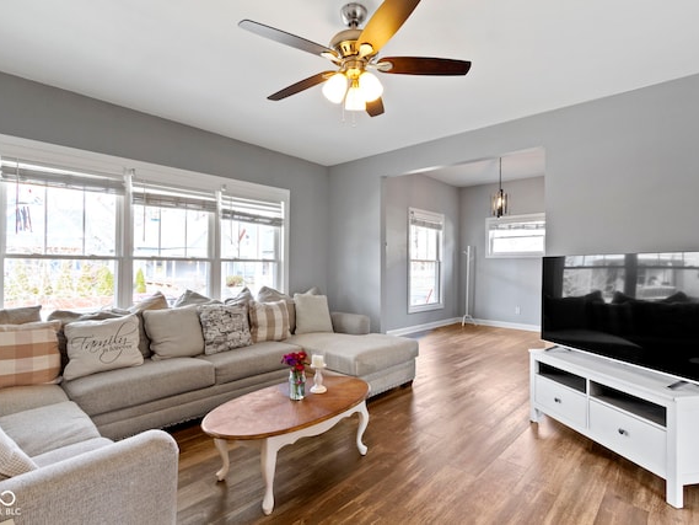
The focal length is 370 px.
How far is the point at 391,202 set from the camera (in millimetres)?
5998

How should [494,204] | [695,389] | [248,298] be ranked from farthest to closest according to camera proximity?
[494,204]
[248,298]
[695,389]

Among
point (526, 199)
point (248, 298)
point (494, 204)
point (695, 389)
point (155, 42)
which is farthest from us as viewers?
point (526, 199)

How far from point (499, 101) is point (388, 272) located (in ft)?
11.0

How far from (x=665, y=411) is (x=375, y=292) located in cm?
304

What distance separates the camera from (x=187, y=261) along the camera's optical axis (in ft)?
12.9

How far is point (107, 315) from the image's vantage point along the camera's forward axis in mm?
2944

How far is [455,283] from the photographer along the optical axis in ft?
24.6

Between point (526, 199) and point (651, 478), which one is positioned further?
point (526, 199)

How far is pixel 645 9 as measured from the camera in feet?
6.46

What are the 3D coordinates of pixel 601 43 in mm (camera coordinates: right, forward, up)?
(1598, 2283, 1386)

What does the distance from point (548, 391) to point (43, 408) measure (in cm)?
331

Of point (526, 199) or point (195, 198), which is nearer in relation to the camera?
point (195, 198)

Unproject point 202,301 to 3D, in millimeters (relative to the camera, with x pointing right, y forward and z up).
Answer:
(-1465, 3675, -393)

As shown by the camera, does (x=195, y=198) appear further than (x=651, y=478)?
Yes

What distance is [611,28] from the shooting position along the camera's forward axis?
7.02ft

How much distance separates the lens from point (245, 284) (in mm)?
4467

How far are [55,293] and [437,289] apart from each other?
5.77 metres

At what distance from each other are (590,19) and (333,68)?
5.27ft

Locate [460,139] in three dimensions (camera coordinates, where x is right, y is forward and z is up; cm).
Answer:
(120, 394, 133)

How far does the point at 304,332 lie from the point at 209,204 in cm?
176

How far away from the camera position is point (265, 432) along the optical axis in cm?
184

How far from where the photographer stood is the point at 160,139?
3.67 meters
